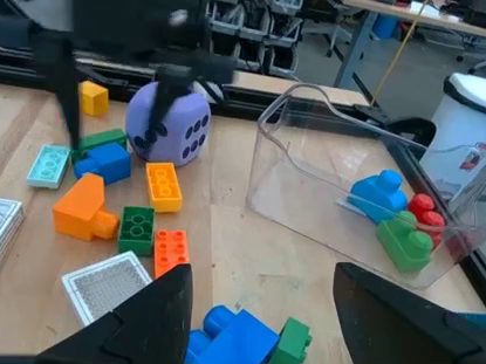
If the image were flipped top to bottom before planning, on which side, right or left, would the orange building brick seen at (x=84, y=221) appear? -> left
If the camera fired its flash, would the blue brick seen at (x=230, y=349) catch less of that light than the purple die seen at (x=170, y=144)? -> no
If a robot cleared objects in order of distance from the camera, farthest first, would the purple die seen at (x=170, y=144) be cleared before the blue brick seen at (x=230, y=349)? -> yes
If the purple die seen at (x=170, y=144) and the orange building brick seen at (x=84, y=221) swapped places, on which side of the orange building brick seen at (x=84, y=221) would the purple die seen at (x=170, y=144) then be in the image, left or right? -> left
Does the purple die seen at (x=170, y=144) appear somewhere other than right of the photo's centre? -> yes
